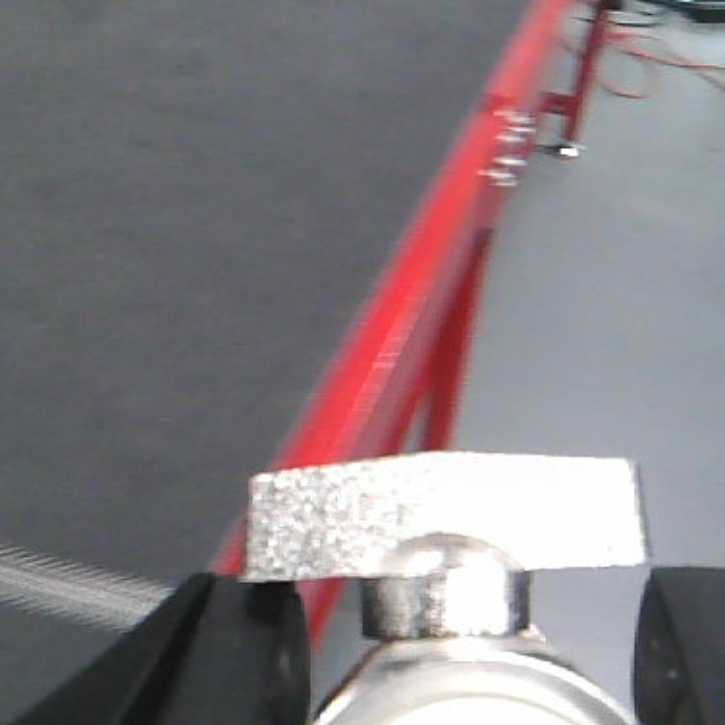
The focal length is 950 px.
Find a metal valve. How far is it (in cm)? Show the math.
Location: (448, 519)
Edge pixels: (247, 521), (640, 504)
Apparent size = √((640 - 247)² + (521 - 504)²) = 393 px
Physical size ≈ 4.9 cm
Distance = focal length · physical size / apparent size = 950 · 4.9 / 393 = 11.8 cm
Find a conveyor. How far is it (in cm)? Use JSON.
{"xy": [151, 189], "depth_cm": 73.4}
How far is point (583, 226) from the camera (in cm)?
207.0
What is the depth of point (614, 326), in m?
1.838
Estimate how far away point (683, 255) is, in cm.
203.4
